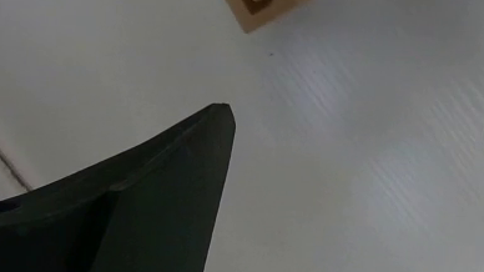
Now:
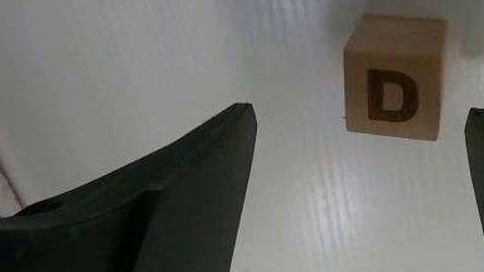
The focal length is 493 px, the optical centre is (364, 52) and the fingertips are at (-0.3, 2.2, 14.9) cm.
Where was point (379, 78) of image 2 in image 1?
out of view
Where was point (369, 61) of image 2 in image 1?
out of view
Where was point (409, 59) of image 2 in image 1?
out of view
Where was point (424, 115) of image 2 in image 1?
out of view
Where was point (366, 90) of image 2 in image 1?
out of view
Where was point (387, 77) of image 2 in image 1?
out of view
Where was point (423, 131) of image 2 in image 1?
[286, 4]
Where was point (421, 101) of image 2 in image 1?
out of view
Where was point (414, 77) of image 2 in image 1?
out of view
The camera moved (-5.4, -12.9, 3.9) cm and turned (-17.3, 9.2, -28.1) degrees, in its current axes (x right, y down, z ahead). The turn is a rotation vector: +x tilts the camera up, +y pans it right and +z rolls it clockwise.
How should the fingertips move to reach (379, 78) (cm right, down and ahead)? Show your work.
Match in image 1: out of view, so can't triangulate
Depth ≈ 14.9 cm
Right of the camera = (x − centre x) × depth ÷ focal length = (379 − 364) × 14.9 ÷ 493 = 0.5 cm
Down from the camera = (y − centre y) × depth ÷ focal length = (78 − 52) × 14.9 ÷ 493 = 0.8 cm
From the fingertips = (right, down, depth) − fingertips = (0.5, 0.8, 14.9) − (-0.3, 2.2, 14.9) = (0.8, -1.4, 0.0) cm
Between the fingers? maybe
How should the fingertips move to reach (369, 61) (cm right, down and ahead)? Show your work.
Match in image 1: out of view, so can't triangulate
Depth ≈ 14.5 cm
Right of the camera = (x − centre x) × depth ÷ focal length = (369 − 364) × 14.5 ÷ 493 = 0.1 cm
Down from the camera = (y − centre y) × depth ÷ focal length = (61 − 52) × 14.5 ÷ 493 = 0.3 cm
From the fingertips = (right, down, depth) − fingertips = (0.1, 0.3, 14.5) − (-0.3, 2.2, 14.9) = (0.4, -1.9, -0.4) cm
Between the fingers? maybe
